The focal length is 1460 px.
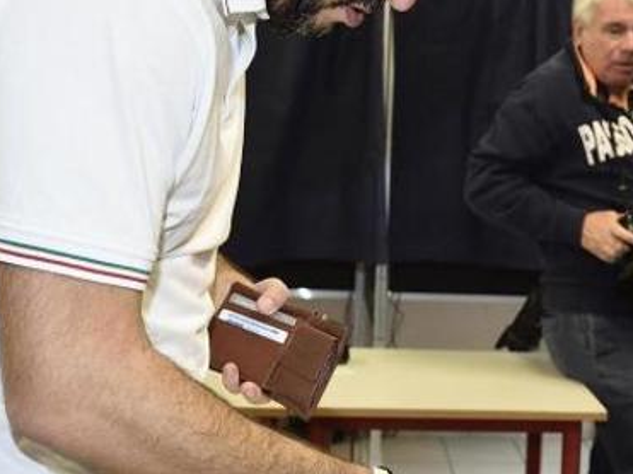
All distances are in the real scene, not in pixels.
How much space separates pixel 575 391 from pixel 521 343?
1.25m

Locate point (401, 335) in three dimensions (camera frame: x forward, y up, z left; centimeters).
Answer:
(661, -44, -39)

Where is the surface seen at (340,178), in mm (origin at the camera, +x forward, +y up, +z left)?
(6141, 246, -101)

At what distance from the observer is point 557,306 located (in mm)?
3880

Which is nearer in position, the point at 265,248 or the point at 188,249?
the point at 188,249

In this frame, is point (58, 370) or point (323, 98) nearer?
point (58, 370)

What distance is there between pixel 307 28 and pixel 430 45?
472 cm

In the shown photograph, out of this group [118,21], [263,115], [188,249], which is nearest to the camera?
[118,21]

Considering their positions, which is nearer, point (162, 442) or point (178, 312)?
point (162, 442)

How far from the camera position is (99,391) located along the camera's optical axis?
1.18 metres

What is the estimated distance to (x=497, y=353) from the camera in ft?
14.3

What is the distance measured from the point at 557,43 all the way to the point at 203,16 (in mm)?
5015

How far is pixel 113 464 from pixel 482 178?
9.47 ft

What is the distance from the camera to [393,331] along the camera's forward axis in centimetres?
657

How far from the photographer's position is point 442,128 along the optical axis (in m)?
6.14

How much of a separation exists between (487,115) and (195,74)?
497cm

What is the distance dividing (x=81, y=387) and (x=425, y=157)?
502 cm

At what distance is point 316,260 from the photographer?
20.4 feet

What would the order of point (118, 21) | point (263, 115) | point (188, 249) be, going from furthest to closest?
point (263, 115) → point (188, 249) → point (118, 21)

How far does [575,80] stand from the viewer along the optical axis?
13.0 ft

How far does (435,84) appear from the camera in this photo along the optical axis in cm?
611

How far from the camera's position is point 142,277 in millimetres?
1183

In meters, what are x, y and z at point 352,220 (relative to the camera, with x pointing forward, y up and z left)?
(6.13, 0.07, -0.15)
